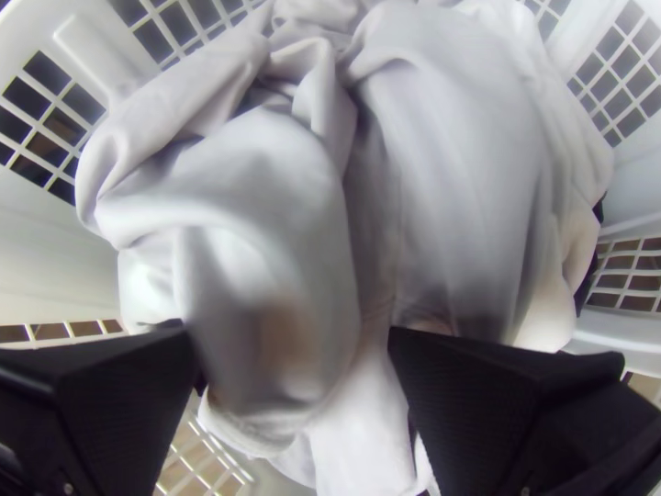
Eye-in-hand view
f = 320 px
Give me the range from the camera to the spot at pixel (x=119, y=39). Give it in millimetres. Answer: The depth is 134 mm.
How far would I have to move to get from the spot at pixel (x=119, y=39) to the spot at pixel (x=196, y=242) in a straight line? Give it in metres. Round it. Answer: About 0.17 m apart.
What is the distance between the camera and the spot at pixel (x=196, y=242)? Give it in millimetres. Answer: About 84 mm from the camera.
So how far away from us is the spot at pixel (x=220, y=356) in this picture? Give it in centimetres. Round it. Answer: I'd say 9 cm.
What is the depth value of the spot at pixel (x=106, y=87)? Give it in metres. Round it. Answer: Around 0.15 m.
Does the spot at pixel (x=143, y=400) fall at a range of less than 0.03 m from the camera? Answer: no
